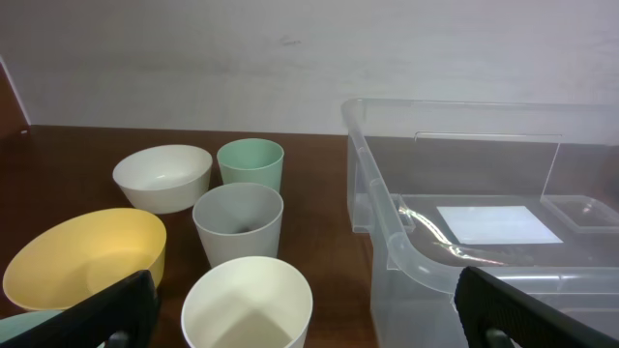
Operator: What's the sideways correction so the jaws line up with the container at (485, 179), in millimetres?
Robot: 240 mm right or so.
Operator: What lateral and vertical jog brings the TCP onto the line toward the white cup at (248, 304), in millimetres?
Robot: Correction is 46 mm left and 116 mm down.
Operator: my fingertips and the white bowl at (162, 177): how far apart, in millimetres?
Robot: 412 mm.
Operator: Compute the distance along the gripper's forward axis from the finger tips to the container at (485, 179). Answer in millimetres.
Robot: 314 mm in the pointing direction.
